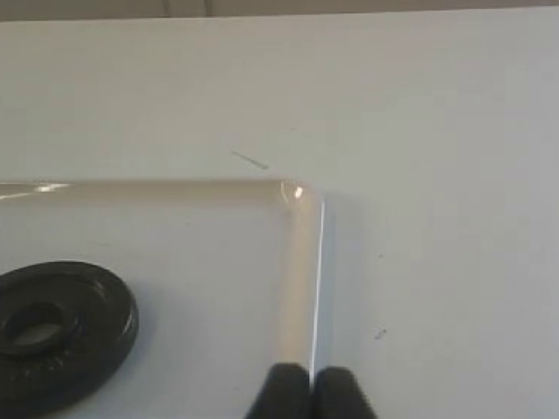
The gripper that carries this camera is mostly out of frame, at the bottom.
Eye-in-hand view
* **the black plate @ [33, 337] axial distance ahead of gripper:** 22.3 centimetres
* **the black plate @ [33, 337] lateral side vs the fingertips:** left
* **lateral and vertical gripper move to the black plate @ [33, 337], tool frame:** 13.4 centimetres left and 11.0 centimetres down
